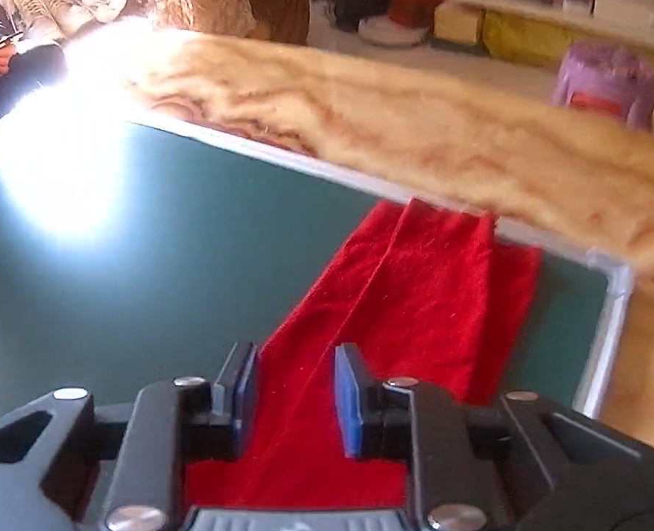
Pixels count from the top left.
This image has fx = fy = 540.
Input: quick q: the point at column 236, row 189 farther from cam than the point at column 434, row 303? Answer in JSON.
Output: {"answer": true}
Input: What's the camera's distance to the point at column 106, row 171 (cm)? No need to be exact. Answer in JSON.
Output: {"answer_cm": 61}
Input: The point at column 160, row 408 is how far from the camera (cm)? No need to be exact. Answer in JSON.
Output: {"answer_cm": 9}
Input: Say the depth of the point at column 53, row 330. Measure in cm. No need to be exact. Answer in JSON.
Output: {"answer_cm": 44}
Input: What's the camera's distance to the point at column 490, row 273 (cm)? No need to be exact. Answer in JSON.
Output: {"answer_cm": 43}
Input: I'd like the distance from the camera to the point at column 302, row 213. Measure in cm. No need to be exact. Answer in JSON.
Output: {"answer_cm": 52}
